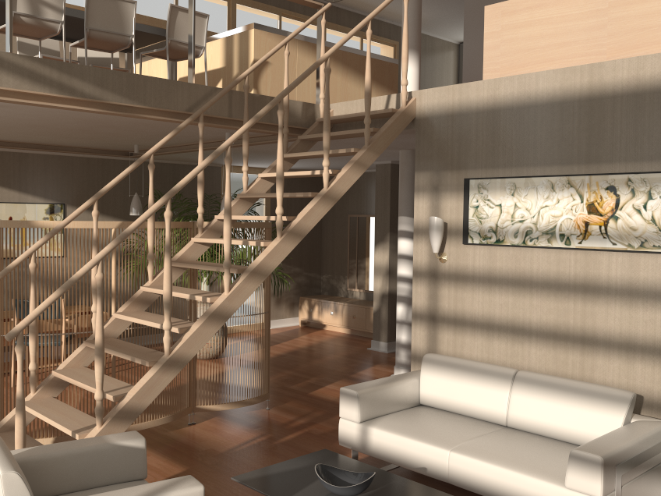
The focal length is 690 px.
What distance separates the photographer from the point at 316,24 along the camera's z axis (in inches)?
425

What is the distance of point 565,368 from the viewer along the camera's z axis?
4618 millimetres

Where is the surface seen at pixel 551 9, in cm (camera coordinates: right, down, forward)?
(154, -166, 484)

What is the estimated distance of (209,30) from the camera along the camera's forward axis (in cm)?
941

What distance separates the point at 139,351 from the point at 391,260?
488 centimetres

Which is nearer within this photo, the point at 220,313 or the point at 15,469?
the point at 15,469

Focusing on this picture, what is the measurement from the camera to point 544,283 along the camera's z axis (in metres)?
4.71

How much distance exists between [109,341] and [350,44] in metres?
7.99

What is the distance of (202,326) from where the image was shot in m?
4.14

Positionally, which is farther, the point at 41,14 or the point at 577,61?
the point at 41,14

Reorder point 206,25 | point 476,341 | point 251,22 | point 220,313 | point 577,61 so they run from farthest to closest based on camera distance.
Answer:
point 251,22, point 206,25, point 476,341, point 577,61, point 220,313

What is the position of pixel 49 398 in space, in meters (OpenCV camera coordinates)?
(-1.80, 0.97, 4.40)

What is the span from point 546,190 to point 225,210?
2.15 m

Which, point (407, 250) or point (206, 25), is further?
point (407, 250)

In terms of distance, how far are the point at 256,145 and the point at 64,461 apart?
425cm

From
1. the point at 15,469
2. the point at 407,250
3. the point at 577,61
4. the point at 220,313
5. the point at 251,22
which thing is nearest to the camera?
the point at 15,469

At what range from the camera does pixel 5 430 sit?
14.0ft

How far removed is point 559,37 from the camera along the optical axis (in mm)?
4807

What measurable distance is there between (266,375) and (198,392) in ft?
3.13

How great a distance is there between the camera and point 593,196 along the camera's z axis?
4440mm

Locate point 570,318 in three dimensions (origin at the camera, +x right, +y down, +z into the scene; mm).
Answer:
(1577, 464, 4585)

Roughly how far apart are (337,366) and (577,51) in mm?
4409

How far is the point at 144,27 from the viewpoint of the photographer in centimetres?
633
